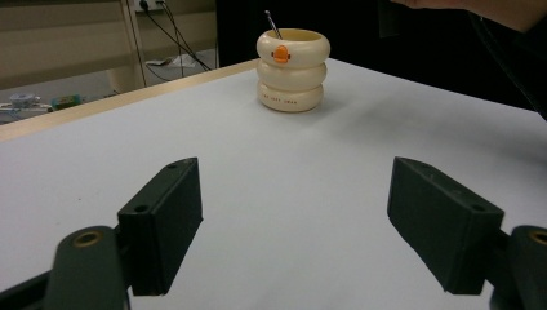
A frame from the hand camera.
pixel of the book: Not found
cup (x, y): (292, 76)
